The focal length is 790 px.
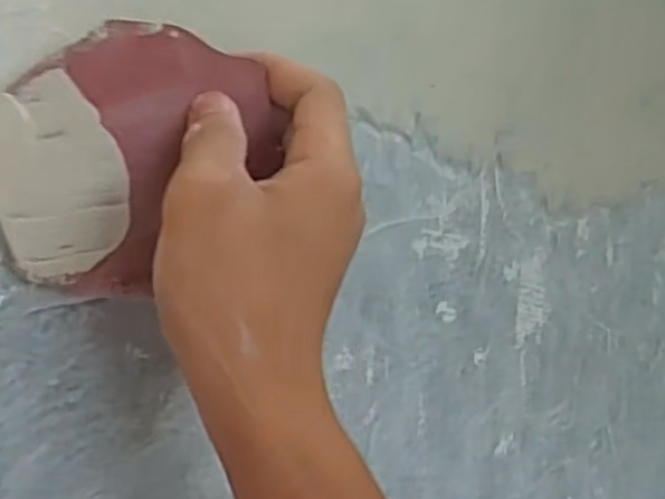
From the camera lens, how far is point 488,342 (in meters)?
0.465

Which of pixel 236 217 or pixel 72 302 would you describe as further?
pixel 72 302

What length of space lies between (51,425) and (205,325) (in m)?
0.102

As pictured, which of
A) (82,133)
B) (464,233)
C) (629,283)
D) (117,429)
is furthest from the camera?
(629,283)

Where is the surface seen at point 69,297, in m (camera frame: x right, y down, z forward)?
(-0.099, 0.018, 0.308)

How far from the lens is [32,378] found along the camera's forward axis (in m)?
0.303

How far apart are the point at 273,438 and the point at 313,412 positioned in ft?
0.052

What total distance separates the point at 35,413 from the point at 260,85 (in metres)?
0.148

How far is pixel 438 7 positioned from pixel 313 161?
18.7 cm

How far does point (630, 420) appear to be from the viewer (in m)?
0.570

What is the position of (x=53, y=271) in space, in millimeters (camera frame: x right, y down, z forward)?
(-99, 8, 291)

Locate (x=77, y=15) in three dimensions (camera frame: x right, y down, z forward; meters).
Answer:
(-0.092, -0.086, 0.300)

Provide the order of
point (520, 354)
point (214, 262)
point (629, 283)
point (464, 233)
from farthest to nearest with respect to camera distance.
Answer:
point (629, 283)
point (520, 354)
point (464, 233)
point (214, 262)

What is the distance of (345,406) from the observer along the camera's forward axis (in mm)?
401

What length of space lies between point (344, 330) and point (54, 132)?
0.173m

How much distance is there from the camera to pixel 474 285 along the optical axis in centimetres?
45.4

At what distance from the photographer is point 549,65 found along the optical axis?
0.489 m

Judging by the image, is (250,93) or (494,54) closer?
(250,93)

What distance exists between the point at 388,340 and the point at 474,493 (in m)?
0.126

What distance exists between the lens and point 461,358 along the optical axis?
0.450 metres

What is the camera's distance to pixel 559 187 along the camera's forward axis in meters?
0.496

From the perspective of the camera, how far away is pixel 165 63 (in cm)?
28.7

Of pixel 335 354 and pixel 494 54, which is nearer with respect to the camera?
pixel 335 354
